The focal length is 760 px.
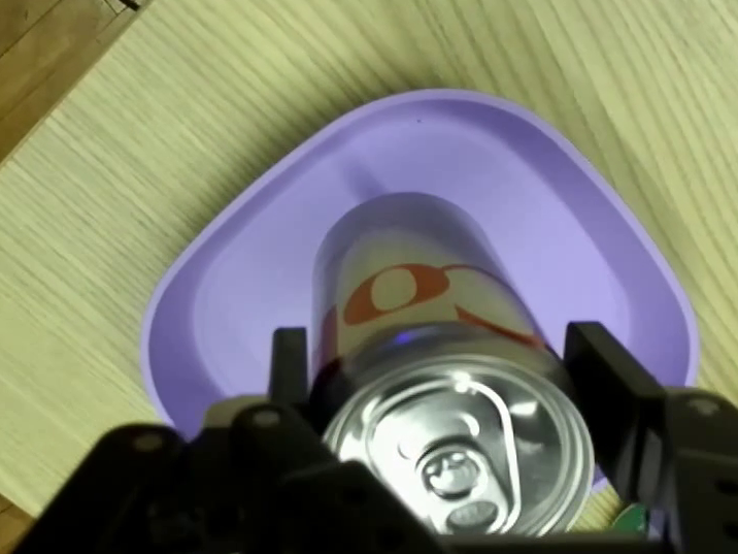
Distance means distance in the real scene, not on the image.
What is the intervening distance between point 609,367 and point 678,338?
15.1cm

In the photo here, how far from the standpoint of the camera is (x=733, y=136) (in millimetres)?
289

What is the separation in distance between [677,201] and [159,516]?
0.25 m

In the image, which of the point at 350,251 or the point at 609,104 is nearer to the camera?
the point at 350,251

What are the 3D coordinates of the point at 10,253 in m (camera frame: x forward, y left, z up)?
(0.296, 0.146, 0.010)

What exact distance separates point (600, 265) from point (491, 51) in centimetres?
8.8

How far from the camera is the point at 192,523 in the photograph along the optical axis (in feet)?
0.37

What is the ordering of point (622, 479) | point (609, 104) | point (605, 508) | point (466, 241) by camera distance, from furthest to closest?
point (605, 508) → point (609, 104) → point (466, 241) → point (622, 479)

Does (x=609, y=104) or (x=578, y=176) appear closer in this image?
(x=578, y=176)

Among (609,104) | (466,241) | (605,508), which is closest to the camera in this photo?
(466,241)

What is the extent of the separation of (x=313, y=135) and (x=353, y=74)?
30 millimetres

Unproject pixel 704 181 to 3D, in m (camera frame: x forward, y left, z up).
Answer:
(0.296, -0.124, 0.036)

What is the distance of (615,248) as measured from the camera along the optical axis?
0.28m

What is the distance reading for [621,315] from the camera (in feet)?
0.98

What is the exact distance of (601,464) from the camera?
0.15 meters

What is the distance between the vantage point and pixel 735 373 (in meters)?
0.33

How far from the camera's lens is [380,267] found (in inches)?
7.01

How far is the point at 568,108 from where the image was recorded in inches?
11.18

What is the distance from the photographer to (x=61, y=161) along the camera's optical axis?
28.1cm

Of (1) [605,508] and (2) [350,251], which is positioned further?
(1) [605,508]

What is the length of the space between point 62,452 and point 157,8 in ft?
0.66

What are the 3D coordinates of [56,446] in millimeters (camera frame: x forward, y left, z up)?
(334, 144, -78)

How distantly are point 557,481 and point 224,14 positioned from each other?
194 millimetres
